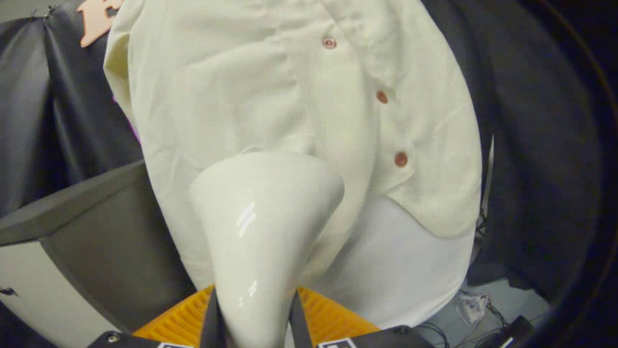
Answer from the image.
Compared to the steamer located at (261,244), how much farther from the lens is the hanging cream shirt located at (253,79)? (Unit: inches)
=> 2.6 inches
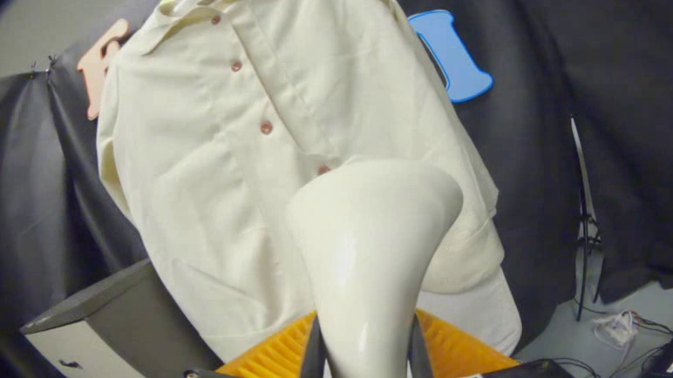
Compared to the spot at pixel (463,150), how much farther from the lens is the spot at pixel (505,103)? (Unit: inches)
=> 13.5 inches
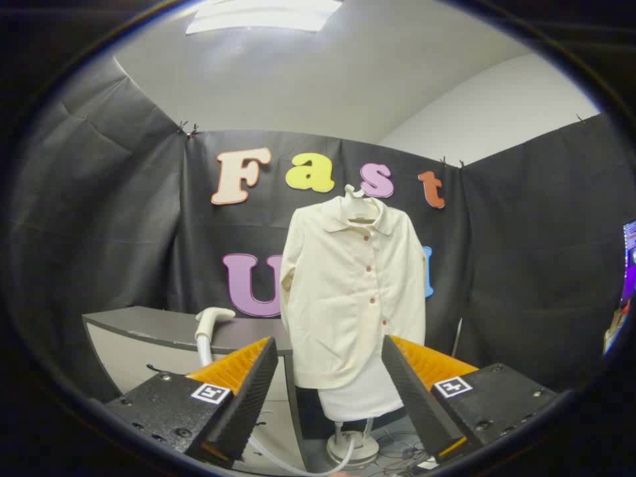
Compared to the padded form located at (362,397), how much farther from the lens is the spot at pixel (254,123)? (Unit: inches)
=> 66.7 inches
